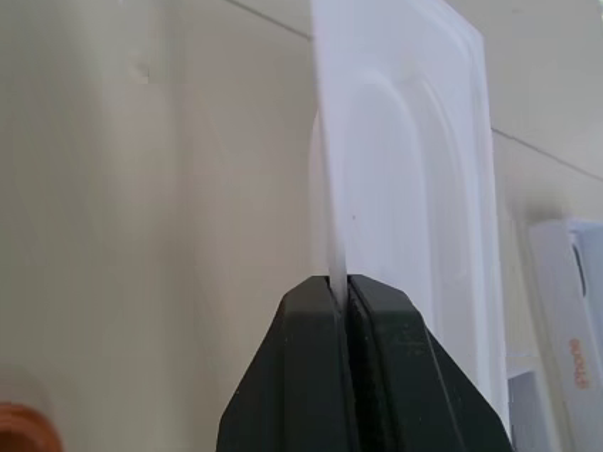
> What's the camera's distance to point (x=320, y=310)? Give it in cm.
7.8
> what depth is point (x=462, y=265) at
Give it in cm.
18.4
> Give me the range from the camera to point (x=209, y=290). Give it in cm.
16.1
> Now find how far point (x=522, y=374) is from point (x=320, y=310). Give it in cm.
27.2
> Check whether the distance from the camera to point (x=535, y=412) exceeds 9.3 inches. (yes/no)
Yes
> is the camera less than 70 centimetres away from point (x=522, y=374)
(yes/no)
Yes
